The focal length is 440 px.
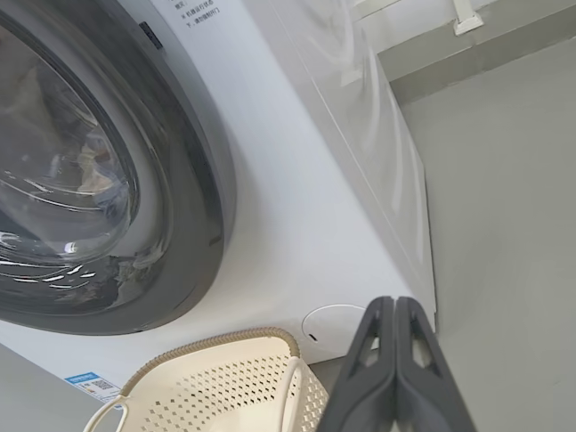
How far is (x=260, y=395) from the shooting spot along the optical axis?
60.7cm

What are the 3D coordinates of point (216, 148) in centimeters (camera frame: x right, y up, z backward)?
(-5.5, 5.3, -37.2)

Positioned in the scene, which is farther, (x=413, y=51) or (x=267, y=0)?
(x=413, y=51)

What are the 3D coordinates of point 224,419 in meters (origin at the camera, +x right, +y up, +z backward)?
(-0.089, -0.295, -0.643)

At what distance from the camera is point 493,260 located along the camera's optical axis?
563 mm

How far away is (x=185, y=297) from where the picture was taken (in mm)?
466

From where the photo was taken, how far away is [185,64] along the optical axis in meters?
0.353

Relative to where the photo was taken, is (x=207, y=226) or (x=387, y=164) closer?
(x=207, y=226)

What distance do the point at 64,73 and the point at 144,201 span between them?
0.113 m

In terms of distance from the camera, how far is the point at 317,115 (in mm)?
382

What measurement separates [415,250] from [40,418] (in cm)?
82.1

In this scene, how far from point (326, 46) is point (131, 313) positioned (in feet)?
1.160

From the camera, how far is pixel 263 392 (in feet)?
1.977

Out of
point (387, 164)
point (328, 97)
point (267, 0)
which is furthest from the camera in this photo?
point (387, 164)

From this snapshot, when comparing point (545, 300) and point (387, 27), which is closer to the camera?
point (545, 300)

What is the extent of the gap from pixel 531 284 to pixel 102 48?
502 millimetres

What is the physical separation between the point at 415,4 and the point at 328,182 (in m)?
0.864

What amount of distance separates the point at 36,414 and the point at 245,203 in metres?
0.783

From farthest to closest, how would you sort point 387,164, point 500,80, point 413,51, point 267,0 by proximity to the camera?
point 413,51, point 500,80, point 387,164, point 267,0

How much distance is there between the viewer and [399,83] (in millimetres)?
1025

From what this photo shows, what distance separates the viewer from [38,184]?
0.551 metres

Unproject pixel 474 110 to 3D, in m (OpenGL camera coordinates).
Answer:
(0.391, 0.224, -0.868)

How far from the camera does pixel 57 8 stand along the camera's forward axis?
0.308 m
